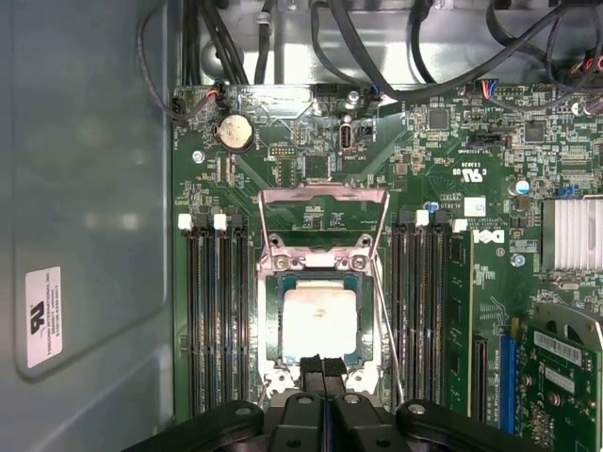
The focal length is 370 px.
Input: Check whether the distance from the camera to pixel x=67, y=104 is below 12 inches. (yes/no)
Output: yes
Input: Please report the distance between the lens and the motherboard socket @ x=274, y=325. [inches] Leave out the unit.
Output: 9.0
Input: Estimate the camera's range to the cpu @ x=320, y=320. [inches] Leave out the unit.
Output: 8.8
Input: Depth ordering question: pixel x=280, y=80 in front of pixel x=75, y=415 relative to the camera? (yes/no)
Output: no
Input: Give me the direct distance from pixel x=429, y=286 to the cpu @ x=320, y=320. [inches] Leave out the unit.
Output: 2.7
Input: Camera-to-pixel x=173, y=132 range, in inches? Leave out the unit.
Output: 9.1
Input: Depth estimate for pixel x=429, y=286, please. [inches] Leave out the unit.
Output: 8.9
